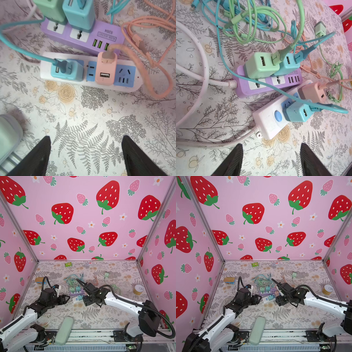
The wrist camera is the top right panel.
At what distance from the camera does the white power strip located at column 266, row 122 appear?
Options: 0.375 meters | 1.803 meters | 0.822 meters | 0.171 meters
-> 0.171 meters
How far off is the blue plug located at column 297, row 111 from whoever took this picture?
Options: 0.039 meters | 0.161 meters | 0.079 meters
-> 0.161 meters
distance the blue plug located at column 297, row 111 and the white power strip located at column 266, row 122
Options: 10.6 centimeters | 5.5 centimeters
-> 5.5 centimeters
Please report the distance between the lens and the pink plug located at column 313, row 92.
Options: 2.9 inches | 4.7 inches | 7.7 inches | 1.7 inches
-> 7.7 inches
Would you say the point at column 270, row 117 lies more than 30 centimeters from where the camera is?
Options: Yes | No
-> No
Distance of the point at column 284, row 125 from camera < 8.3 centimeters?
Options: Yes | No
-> No
